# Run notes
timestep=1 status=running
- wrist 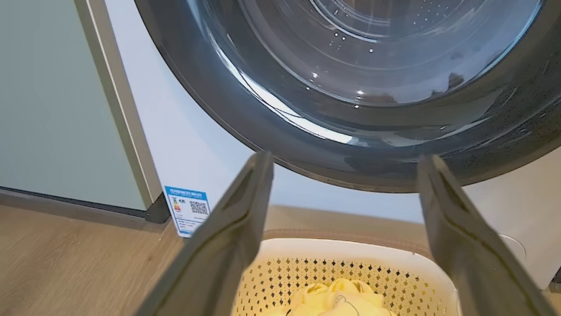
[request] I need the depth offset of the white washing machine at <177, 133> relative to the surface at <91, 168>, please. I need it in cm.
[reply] -10.4
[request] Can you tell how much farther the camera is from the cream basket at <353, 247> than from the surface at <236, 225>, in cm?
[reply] 42.2
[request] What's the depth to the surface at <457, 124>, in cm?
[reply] 36.4
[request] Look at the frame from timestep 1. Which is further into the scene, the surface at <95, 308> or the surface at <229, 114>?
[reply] surface at <95, 308>
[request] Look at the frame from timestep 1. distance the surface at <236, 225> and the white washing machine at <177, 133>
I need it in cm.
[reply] 45.9
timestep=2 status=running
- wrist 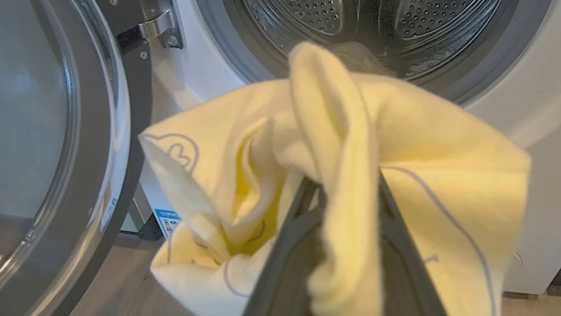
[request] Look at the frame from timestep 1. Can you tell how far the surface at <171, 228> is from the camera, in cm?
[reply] 75.2
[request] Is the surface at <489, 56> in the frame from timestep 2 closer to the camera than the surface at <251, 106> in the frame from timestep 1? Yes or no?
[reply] yes
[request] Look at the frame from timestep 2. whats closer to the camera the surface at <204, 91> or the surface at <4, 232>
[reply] surface at <4, 232>
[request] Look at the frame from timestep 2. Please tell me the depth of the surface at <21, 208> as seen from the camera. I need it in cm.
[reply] 31.9
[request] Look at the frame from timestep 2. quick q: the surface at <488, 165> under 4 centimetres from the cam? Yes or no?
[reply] no
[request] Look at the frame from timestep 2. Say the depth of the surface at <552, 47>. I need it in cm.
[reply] 30.1
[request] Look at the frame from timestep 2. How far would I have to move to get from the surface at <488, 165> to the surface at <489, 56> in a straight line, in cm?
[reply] 28.2
